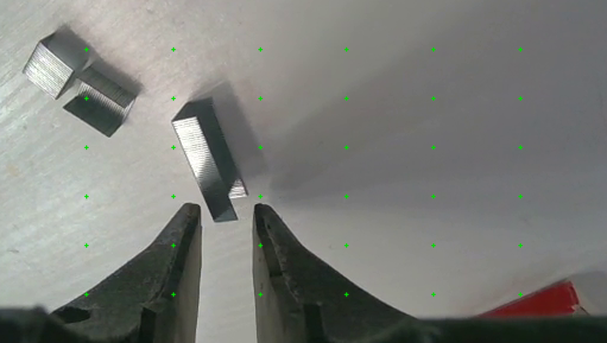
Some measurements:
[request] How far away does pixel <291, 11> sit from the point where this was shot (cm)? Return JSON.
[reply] {"result_cm": 12.4}
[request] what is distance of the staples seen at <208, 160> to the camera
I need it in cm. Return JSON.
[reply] {"result_cm": 14.5}
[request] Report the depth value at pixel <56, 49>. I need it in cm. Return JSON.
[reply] {"result_cm": 13.4}
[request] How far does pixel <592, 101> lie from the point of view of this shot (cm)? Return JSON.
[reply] {"result_cm": 12.7}
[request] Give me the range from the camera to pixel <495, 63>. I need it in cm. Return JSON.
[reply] {"result_cm": 12.5}
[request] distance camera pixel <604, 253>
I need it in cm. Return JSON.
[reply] {"result_cm": 14.9}
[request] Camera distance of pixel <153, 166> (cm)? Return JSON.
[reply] {"result_cm": 15.6}
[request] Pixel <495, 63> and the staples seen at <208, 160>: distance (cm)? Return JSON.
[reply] {"result_cm": 7.8}
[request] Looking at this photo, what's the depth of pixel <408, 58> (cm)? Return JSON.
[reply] {"result_cm": 12.7}
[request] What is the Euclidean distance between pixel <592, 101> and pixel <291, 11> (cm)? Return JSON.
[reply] {"result_cm": 7.3}
